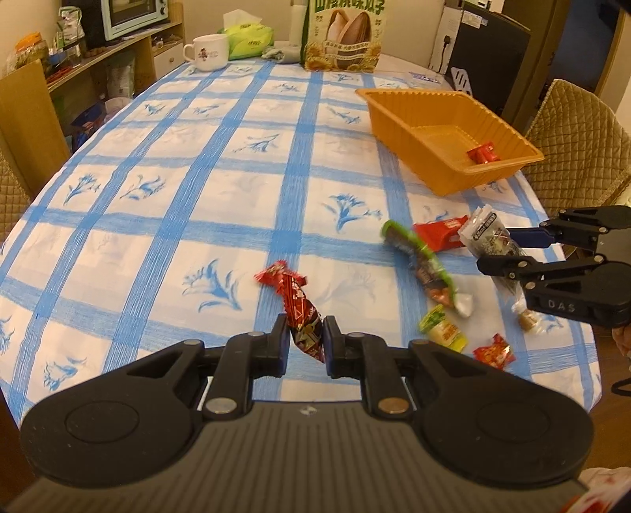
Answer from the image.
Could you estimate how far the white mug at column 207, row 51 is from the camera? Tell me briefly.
Estimated at 54.3 centimetres.
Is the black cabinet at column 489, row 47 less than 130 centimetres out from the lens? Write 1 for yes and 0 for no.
1
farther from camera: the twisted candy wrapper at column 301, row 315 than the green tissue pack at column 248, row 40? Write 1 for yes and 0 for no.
0
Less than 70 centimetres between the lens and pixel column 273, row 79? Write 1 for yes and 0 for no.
1
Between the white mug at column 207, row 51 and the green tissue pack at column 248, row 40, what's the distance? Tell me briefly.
Somewhere around 14.7 centimetres.
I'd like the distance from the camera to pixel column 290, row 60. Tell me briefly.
Maybe 62.4 centimetres.
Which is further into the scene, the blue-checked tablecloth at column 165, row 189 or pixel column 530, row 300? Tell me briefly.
The blue-checked tablecloth at column 165, row 189 is the more distant one.
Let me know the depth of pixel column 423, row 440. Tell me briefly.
About 4.7 centimetres from the camera.
